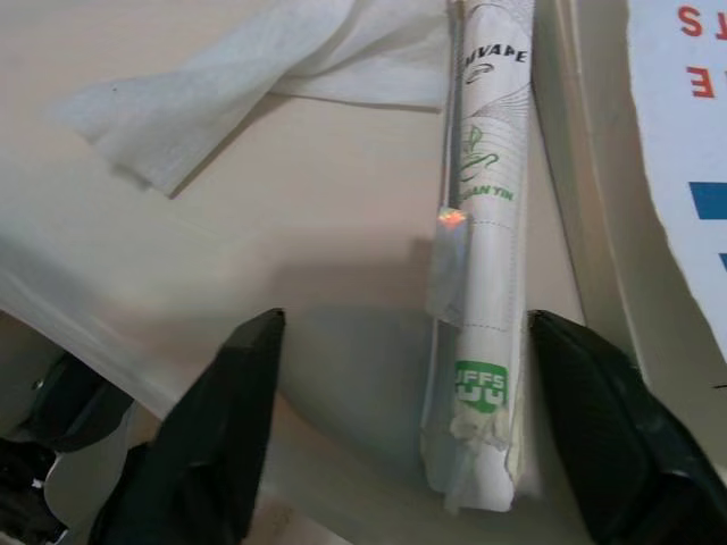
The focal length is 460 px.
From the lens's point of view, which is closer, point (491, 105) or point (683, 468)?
point (683, 468)

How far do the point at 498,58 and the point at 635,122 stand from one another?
1.42 inches

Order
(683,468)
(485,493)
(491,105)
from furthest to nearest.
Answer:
1. (491,105)
2. (485,493)
3. (683,468)

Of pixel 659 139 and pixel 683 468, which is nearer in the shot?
pixel 683 468

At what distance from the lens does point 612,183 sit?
0.111m

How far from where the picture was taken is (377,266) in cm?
11.7

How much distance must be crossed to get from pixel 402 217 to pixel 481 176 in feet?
0.079

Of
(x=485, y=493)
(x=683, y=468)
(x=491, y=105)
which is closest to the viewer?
(x=683, y=468)

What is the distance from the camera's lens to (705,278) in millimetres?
87

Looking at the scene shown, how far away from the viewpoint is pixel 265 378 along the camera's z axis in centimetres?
8.9

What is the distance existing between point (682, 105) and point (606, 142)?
0.057ft

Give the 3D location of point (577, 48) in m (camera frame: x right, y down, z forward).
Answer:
(0.057, -0.059, 0.122)

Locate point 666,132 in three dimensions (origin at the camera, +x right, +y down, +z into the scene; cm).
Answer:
(6.6, -3.0, 10.1)

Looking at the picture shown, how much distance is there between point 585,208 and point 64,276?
143 mm

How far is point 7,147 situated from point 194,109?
2.72 inches

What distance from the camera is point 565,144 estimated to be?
0.400 feet

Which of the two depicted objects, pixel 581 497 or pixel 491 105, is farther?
pixel 491 105

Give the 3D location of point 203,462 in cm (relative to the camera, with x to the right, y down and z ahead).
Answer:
(-2.3, 2.8, 6.5)

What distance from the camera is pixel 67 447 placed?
33.0 centimetres

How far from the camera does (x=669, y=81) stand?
104 millimetres

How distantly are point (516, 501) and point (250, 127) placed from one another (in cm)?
11.6

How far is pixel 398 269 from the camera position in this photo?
116 mm

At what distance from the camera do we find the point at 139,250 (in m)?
0.125
